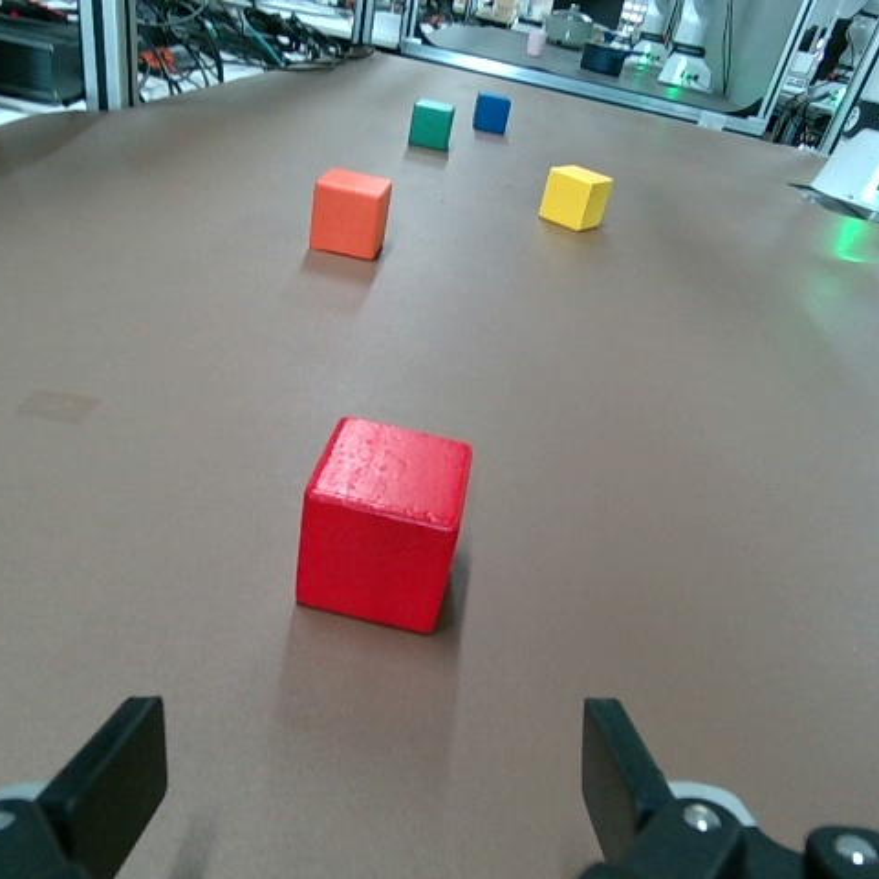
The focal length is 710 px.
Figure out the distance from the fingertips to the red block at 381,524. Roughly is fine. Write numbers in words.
Seven centimetres
